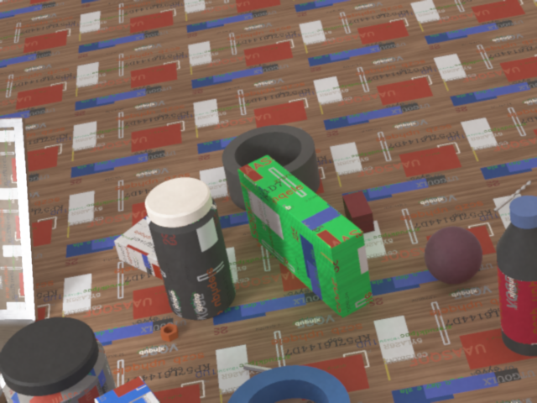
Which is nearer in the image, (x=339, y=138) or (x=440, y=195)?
(x=440, y=195)

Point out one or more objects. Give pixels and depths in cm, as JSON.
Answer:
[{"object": "jar", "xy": [54, 363], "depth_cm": 98.5}, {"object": "nut", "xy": [171, 331], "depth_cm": 122.5}]

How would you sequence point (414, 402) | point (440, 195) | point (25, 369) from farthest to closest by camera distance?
1. point (440, 195)
2. point (414, 402)
3. point (25, 369)

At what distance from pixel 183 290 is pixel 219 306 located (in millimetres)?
43

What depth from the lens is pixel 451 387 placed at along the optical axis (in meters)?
1.106

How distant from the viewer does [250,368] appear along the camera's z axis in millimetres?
1161

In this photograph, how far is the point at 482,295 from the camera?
1198mm

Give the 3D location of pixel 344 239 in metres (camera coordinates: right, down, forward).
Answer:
(0.071, 0.036, 1.156)

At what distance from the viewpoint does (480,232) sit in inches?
50.15

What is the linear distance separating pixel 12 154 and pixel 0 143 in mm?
17

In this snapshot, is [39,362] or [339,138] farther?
[339,138]

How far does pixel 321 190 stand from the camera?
1378mm

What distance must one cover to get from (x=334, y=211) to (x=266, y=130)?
9.46 inches

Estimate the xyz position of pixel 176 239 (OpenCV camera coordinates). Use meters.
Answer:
(-0.087, 0.036, 1.165)

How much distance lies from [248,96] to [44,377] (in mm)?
666

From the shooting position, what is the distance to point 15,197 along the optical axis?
49.13 inches

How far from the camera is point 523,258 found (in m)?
1.060

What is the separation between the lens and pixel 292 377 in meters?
1.114
